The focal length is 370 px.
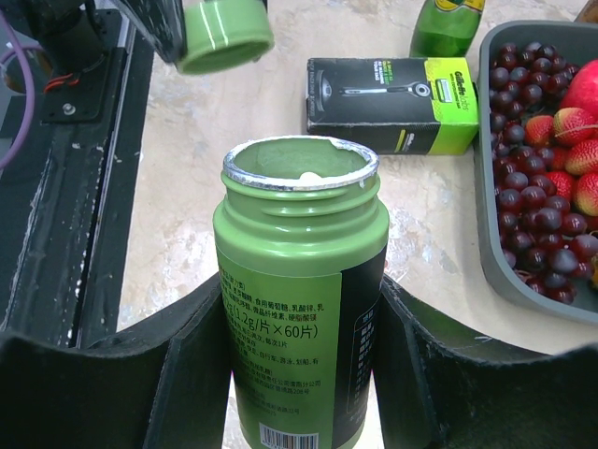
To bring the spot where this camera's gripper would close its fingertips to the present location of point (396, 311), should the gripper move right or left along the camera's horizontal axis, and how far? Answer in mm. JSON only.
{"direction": "right", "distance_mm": 26}

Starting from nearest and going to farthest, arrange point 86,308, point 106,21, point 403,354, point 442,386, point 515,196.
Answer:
point 442,386
point 403,354
point 515,196
point 86,308
point 106,21

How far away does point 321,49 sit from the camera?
497 millimetres

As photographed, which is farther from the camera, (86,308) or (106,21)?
(106,21)

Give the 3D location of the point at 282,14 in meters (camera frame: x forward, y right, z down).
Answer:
(0.526, -0.034, -0.311)

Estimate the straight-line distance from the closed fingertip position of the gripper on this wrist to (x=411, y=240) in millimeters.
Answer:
258

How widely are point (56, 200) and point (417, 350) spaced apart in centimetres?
43.8

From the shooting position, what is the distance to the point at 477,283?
0.36 m

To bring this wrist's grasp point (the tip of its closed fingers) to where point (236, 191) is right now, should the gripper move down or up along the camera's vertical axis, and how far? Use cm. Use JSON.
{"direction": "up", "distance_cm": 2.7}

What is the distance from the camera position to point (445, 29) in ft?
1.29

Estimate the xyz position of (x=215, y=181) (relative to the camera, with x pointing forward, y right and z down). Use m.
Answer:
(0.413, -0.102, -0.055)

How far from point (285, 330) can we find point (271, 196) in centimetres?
3.6

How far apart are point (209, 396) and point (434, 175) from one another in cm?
37.3

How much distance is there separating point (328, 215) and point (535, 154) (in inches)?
15.12

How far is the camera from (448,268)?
1.211 ft

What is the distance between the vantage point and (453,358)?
0.212 feet

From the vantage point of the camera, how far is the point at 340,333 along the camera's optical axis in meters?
0.10

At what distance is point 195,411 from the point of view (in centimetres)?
8.6

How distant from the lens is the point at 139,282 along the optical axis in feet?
1.20

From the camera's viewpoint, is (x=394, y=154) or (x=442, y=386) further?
(x=394, y=154)

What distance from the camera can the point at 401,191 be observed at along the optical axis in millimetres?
406

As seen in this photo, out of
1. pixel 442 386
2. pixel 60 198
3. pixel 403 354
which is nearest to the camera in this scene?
pixel 442 386

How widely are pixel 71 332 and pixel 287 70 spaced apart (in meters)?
0.39

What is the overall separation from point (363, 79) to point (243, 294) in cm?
37.0

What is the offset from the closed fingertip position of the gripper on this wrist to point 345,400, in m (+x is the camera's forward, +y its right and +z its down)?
(-0.037, 0.013, 0.034)

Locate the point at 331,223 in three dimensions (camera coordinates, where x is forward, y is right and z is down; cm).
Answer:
(8.4, 0.6, -0.2)

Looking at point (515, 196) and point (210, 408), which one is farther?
point (515, 196)
